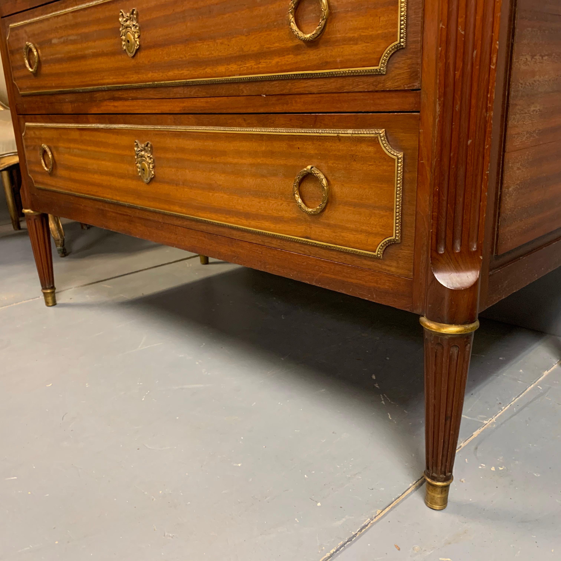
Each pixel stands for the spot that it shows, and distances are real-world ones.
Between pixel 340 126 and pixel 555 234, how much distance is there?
45cm

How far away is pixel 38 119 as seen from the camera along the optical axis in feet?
4.91

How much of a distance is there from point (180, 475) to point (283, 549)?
0.24 metres

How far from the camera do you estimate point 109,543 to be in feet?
2.64

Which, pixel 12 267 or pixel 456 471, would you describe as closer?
pixel 456 471

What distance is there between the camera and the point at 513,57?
28.4 inches

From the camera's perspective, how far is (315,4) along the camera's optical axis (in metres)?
0.79

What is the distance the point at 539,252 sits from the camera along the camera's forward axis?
0.94 m

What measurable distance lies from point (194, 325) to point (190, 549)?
814mm

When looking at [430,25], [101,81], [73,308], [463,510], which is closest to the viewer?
[430,25]

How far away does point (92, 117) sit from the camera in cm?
130

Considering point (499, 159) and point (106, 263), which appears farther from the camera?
point (106, 263)

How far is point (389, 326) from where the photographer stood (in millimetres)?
1494

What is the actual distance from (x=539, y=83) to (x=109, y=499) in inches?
35.6

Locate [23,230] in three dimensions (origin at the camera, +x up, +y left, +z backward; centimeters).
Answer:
(24, 126, -276)

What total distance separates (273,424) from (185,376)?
0.95 feet

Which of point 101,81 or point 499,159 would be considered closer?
point 499,159

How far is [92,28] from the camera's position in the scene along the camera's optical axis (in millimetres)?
1200

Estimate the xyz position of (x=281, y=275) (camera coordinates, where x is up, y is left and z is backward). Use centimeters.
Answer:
(1, 0, -98)

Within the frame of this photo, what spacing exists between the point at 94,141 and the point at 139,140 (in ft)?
0.62

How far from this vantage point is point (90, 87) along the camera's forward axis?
1.27 m

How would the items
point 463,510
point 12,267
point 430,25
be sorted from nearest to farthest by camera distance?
point 430,25 → point 463,510 → point 12,267

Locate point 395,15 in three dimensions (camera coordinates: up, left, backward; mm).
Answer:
(332, -145, -705)
